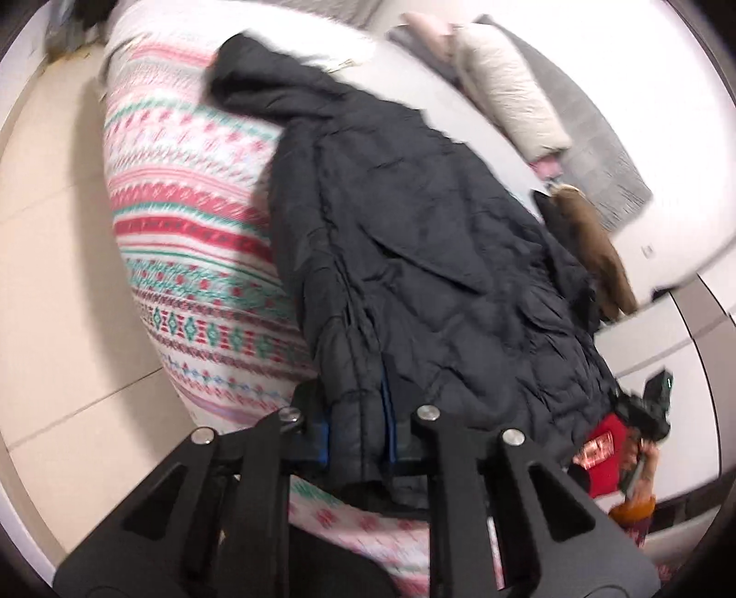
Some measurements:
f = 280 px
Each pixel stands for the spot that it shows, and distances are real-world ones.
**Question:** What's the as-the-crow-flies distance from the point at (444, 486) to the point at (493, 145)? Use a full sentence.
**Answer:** From the point at (444, 486) to the point at (493, 145) it is 46.5 inches.

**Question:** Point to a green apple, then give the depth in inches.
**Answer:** The camera can't see the green apple from here.

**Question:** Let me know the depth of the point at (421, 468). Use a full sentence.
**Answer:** Seen from the camera, the point at (421, 468) lies at a depth of 2.6 inches.

